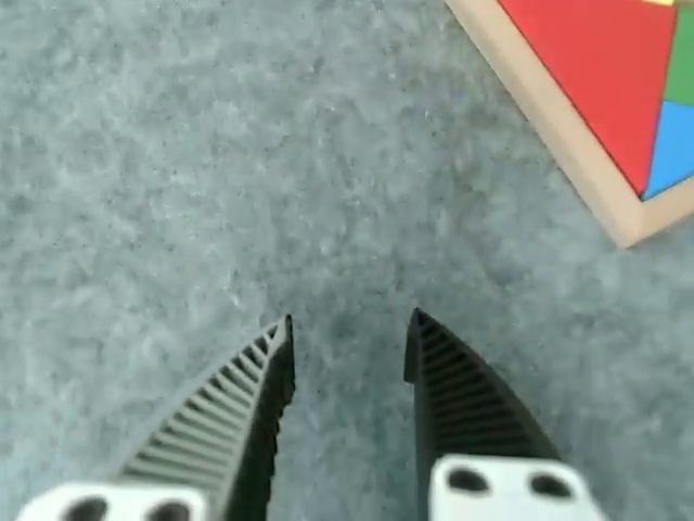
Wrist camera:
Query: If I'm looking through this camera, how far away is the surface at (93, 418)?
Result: 137 millimetres
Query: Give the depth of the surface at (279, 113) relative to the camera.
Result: 147 millimetres
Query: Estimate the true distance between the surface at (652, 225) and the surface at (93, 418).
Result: 163 millimetres
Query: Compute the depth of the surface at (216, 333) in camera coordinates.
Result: 140 millimetres
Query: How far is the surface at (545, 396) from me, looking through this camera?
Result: 136 millimetres
